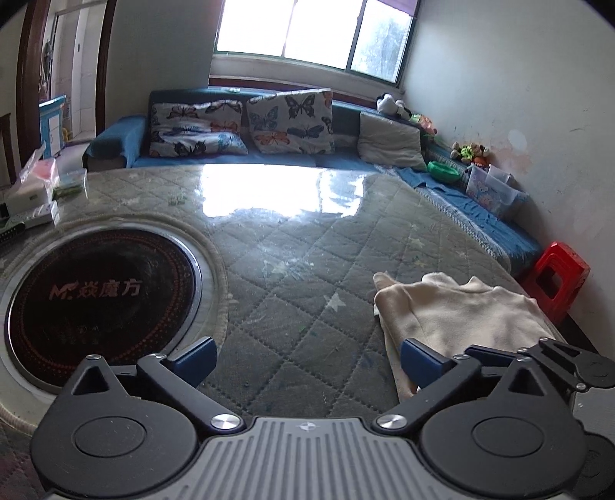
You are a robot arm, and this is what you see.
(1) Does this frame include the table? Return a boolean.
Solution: True
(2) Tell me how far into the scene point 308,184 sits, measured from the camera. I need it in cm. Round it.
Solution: 53
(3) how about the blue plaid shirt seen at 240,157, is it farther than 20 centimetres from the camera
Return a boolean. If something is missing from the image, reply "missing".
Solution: missing
